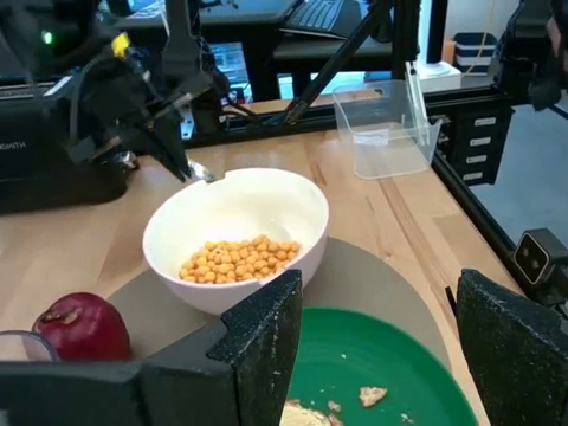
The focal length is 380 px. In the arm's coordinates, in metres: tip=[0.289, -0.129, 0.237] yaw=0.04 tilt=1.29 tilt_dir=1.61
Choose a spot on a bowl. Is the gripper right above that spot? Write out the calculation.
Bowl: pixel (266, 201)
Where the gripper would land: below the picture
Offset right in the picture ≈ -0.101 m
Offset up in the picture ≈ 0.303 m
Picture right, in the arm's axes = (cos(yaw), sin(yaw)) = (cos(0.04), sin(0.04)) = (0.999, 0.040)
Picture up, in the arm's axes = (-sin(yaw), cos(yaw)) = (-0.040, 0.999)
Move = offset right × picture right + offset up × picture up = -0.101 × (0.999, 0.040) + 0.303 × (-0.040, 0.999) = (-0.113, 0.299) m
Goal = tip + move = (0.289, -0.129) + (-0.113, 0.299) = (0.176, 0.170) m
Length of the move = √((-0.113)² + 0.299²) = 0.320 m
Lined up (within 0.02 m)? 0.320 ≥ 0.02, so no
